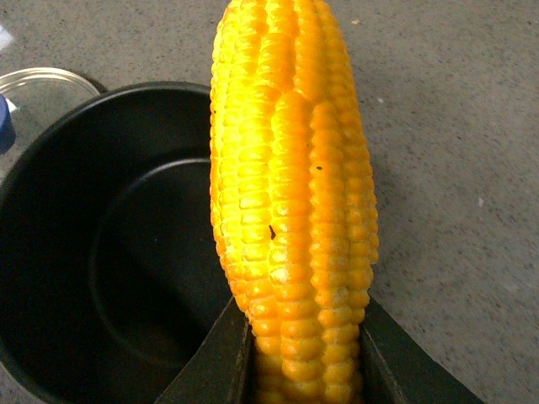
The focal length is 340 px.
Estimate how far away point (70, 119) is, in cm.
18.9
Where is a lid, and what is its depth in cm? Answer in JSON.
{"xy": [40, 94], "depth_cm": 29.6}
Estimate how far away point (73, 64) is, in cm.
30.4
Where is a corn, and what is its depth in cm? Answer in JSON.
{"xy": [295, 218], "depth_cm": 7.3}
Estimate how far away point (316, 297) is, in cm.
7.1
